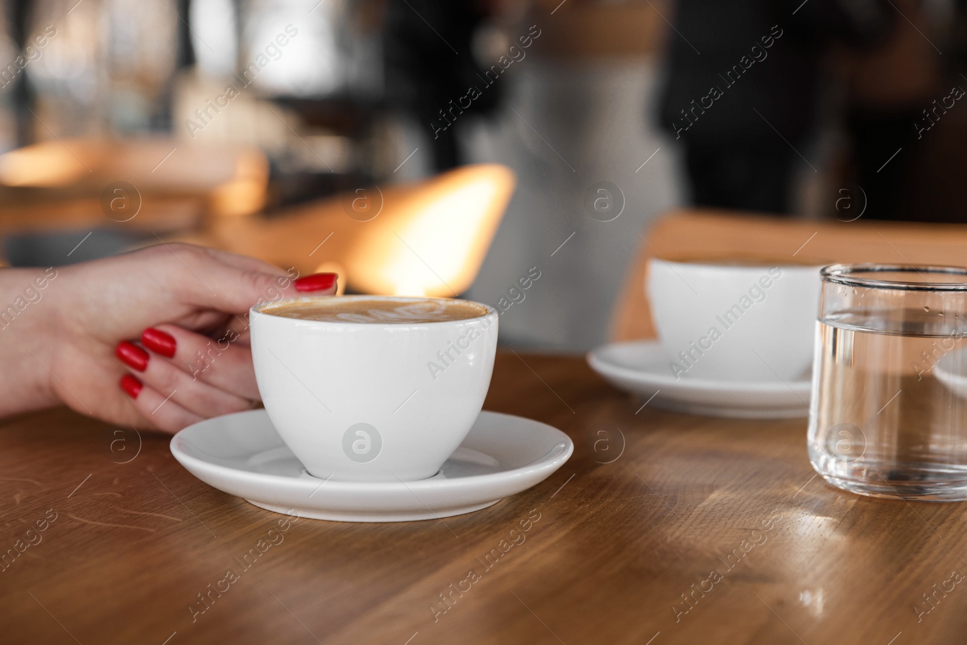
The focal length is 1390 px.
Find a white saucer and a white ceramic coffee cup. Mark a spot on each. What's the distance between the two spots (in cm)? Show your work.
White saucer: at (304, 494), depth ≈ 51.0 cm
White ceramic coffee cup: at (371, 388), depth ≈ 53.6 cm
Difference in the image plane ≈ 4.4 cm
Depth difference = 53.6 − 51.0 = 2.6 cm
Distance = √(difference in the image plane² + depth difference²) = √(4.4² + 2.6²) = 5.1 cm
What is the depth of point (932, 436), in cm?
56.7
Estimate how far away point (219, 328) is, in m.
0.734
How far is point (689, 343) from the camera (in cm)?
76.3
